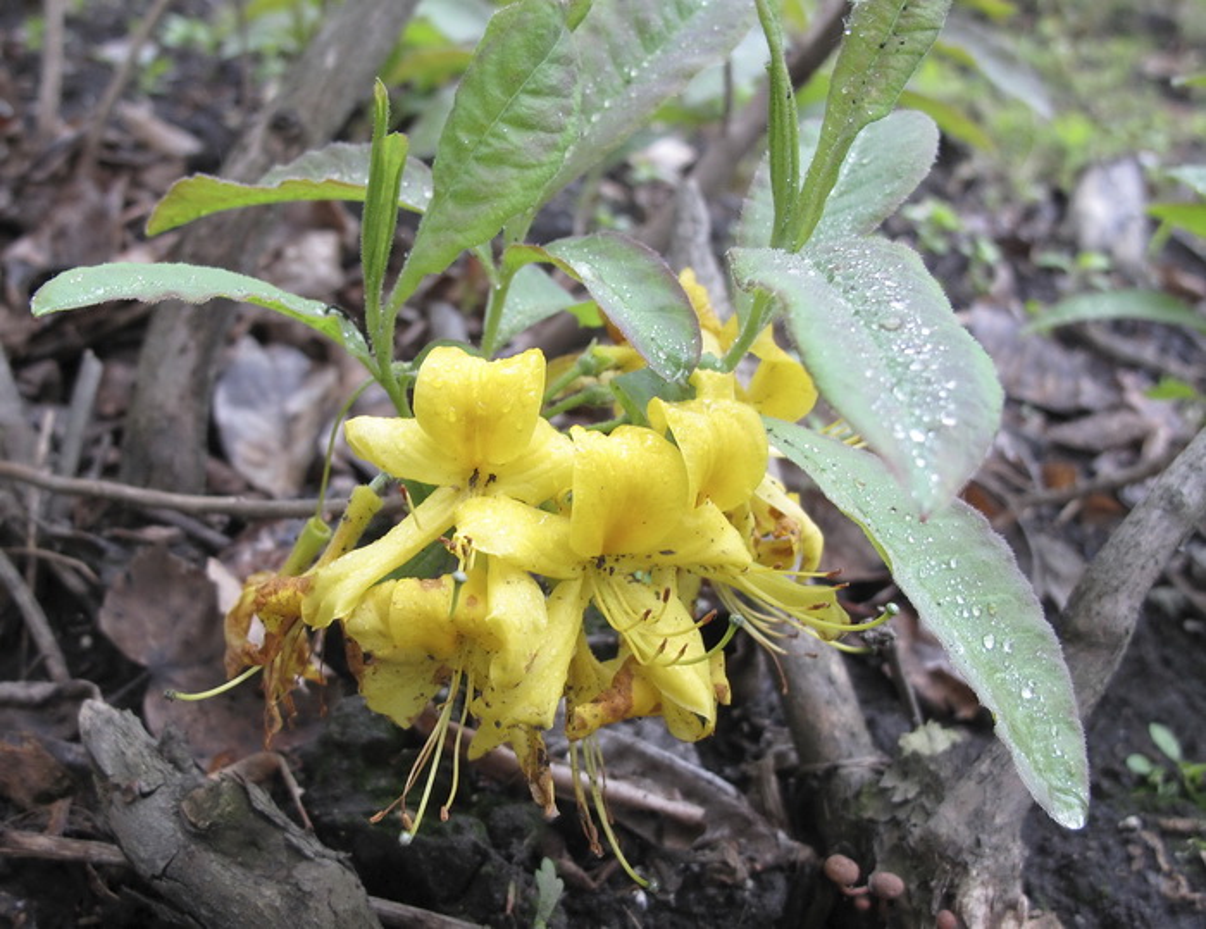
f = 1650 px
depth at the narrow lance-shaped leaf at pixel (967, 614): 22.6 centimeters
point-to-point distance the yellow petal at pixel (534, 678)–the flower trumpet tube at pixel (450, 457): 3.1 centimeters
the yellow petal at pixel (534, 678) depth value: 21.2 centimeters
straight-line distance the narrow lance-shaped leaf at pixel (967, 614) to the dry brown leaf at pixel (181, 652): 13.8 centimeters
